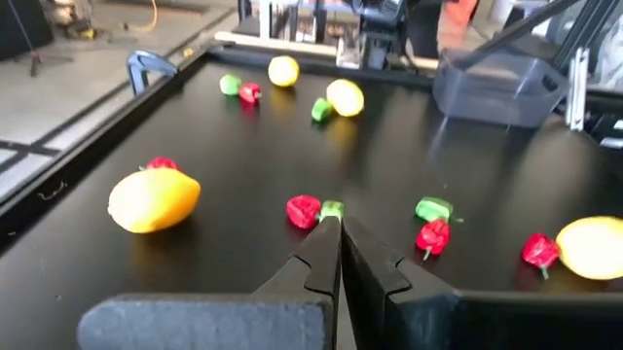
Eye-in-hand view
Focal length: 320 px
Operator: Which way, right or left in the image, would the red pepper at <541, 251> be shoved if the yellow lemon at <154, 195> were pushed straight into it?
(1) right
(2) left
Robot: 1
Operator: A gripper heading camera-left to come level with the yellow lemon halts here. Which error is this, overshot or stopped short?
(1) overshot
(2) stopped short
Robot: 2
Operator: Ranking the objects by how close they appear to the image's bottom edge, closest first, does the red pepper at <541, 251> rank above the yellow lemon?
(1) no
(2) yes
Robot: 2
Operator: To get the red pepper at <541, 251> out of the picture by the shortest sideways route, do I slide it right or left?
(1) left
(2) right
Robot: 2
